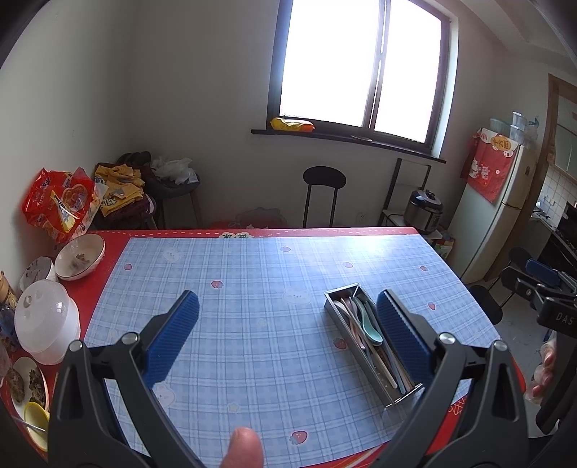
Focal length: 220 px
As for pixel (x=207, y=256) and pixel (x=216, y=198), the farther away is pixel (x=216, y=198).
As for pixel (x=435, y=203) and pixel (x=115, y=193), the farther away is pixel (x=435, y=203).
As for pixel (x=103, y=242) and pixel (x=394, y=54), the farther away is pixel (x=394, y=54).
The image puts pixel (x=342, y=49) at a depth of 41.3 inches.
Between pixel (x=207, y=256) and pixel (x=115, y=193), the distance is 22.6 inches.
